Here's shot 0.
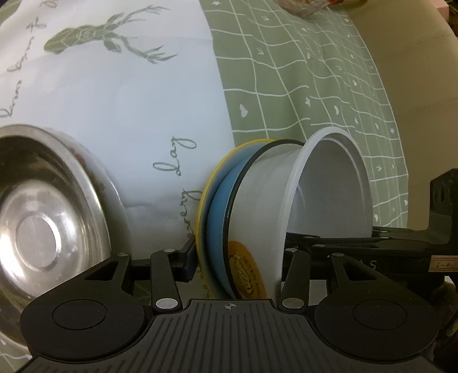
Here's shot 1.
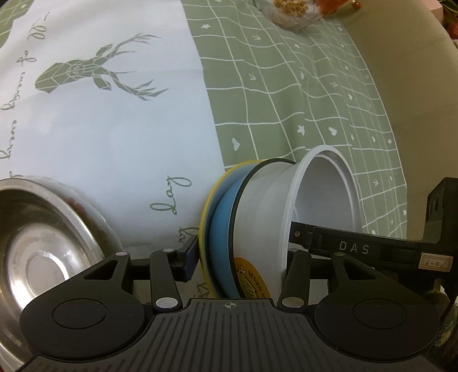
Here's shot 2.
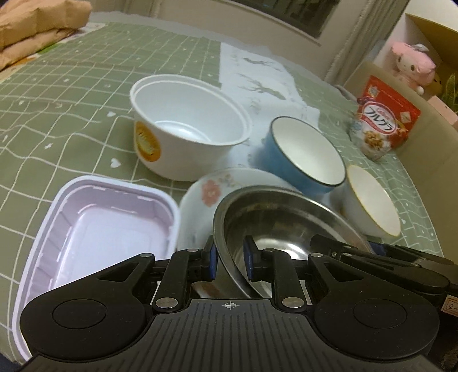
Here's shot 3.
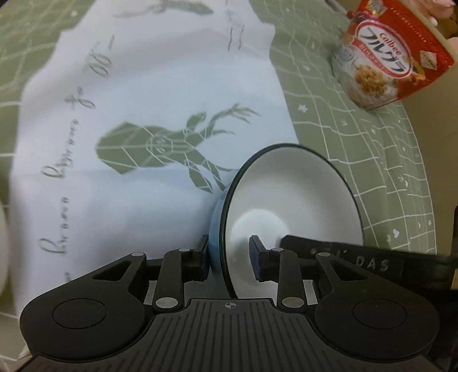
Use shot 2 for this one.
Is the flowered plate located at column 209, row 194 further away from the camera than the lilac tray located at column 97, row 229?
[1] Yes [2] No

1

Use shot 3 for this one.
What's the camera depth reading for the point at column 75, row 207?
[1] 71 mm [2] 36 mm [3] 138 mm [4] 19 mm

3

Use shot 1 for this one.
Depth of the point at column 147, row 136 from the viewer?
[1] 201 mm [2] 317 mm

1

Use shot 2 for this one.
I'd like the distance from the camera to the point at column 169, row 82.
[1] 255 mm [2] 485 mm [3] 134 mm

1

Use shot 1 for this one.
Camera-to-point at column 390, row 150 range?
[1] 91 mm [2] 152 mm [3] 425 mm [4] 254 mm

3

